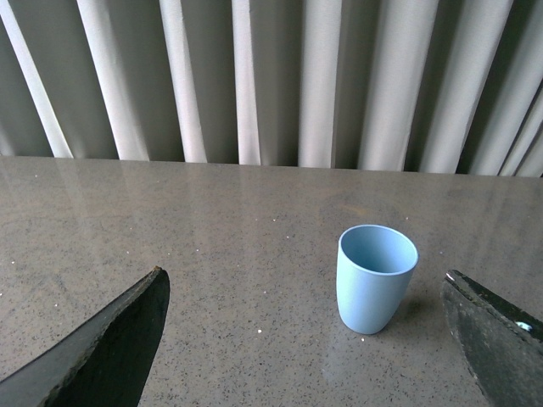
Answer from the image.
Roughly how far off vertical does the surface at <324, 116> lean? 9 degrees
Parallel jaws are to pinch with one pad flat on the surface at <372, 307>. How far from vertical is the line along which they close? 81 degrees
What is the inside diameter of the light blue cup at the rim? 7.3 cm
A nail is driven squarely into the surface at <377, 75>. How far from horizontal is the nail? 5 degrees
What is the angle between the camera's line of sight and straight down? 59 degrees
